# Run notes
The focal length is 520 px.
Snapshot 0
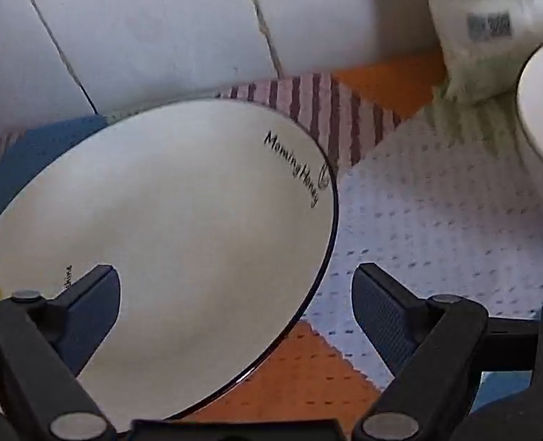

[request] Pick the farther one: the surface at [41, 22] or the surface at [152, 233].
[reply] surface at [41, 22]
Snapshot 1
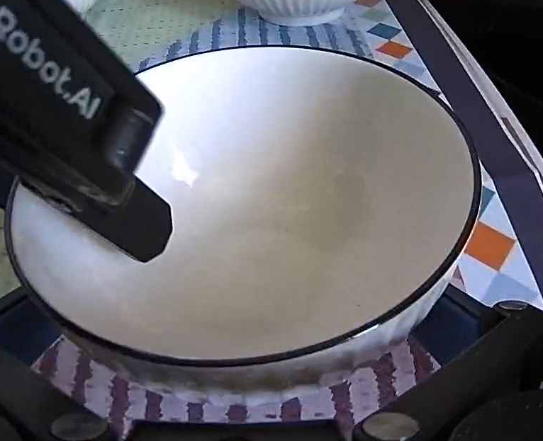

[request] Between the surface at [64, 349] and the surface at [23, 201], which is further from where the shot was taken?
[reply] surface at [64, 349]
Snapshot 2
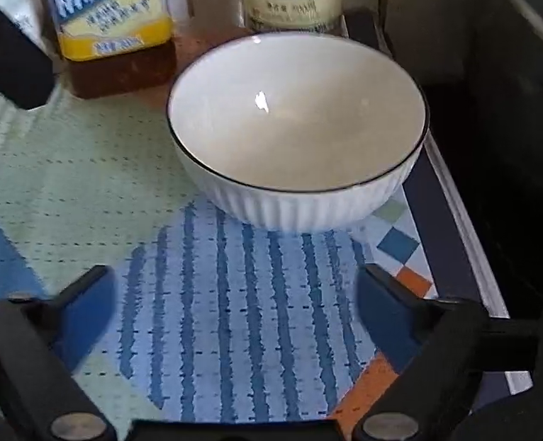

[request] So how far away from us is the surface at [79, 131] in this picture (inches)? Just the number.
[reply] 12.2
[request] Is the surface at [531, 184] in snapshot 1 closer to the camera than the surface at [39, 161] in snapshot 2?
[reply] yep
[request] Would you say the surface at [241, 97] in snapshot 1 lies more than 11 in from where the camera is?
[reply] nope
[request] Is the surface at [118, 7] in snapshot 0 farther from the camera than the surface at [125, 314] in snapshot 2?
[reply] yep
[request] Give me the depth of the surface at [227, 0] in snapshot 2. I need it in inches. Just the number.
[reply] 14.3
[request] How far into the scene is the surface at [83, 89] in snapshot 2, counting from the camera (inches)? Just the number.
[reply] 12.9
